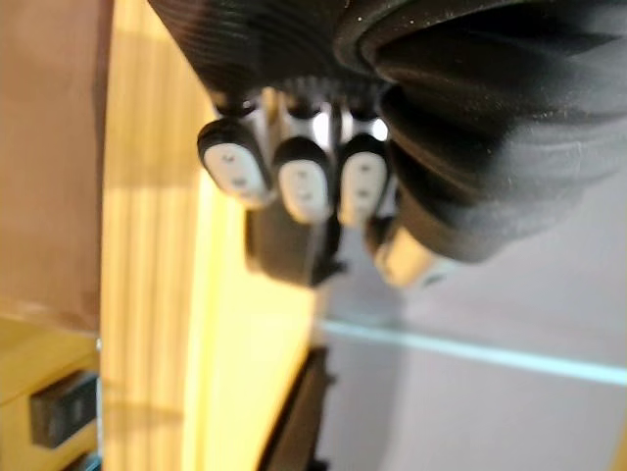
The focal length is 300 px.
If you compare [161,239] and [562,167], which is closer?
[562,167]

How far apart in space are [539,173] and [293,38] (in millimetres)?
63

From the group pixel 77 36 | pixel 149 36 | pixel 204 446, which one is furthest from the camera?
pixel 77 36

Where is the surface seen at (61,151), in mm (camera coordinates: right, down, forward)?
(-263, -95, 297)

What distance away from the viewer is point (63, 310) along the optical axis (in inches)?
13.16

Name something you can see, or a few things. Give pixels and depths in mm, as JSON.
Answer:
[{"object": "housing", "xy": [288, 244], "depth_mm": 173}]

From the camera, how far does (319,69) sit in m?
0.080

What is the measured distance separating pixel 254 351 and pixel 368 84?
0.208 metres

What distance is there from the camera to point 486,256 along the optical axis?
0.079 m

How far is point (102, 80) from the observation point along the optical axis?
279 mm

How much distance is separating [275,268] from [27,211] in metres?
0.315

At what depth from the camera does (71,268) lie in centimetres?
32.2

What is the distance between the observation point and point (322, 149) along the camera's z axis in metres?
0.097

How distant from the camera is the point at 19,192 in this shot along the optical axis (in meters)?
0.310

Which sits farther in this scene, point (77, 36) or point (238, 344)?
point (77, 36)

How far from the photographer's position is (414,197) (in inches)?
2.82

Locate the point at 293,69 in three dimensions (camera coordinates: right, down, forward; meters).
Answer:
(-0.008, -0.048, 0.080)

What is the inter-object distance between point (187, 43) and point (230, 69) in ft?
0.037
